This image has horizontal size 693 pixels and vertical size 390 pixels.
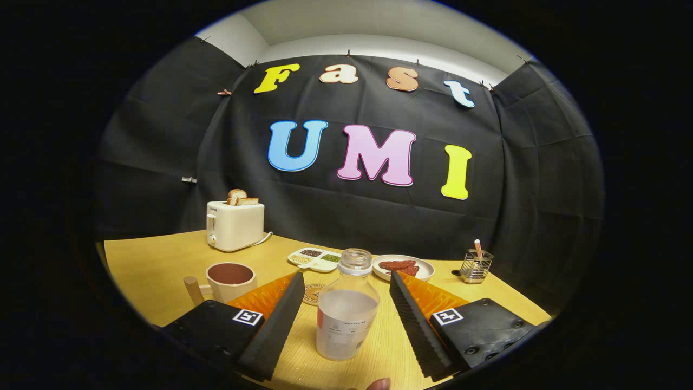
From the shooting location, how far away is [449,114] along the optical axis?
75.5cm

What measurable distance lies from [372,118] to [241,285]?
891mm

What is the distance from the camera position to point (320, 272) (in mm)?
396

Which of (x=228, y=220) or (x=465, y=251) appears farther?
(x=465, y=251)

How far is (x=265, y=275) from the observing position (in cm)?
34.7

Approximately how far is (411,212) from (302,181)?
0.527 meters

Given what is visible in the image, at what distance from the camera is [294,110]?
2.681 feet

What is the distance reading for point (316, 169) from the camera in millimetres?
801

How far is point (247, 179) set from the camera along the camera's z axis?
0.833 m

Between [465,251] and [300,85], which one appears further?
[300,85]

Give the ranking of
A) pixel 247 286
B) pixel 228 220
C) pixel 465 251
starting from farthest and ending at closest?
pixel 465 251, pixel 228 220, pixel 247 286

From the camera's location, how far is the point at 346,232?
0.787m

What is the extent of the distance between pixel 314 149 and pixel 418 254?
2.470 ft

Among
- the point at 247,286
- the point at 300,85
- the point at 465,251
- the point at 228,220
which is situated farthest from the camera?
the point at 300,85

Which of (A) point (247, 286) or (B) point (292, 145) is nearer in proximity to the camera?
(A) point (247, 286)

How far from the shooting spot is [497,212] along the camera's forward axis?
72.4 centimetres

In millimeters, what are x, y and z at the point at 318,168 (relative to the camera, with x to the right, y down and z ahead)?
(-155, -180, 800)

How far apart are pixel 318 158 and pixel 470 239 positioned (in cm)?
88.5

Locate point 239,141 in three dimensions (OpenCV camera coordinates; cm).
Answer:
(-66.0, -40.8, 83.9)

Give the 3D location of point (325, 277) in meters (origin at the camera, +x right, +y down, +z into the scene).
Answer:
(-0.060, 0.197, 0.369)

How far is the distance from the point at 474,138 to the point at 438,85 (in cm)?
45.3

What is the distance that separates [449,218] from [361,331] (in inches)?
30.35

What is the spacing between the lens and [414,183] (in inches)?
30.07
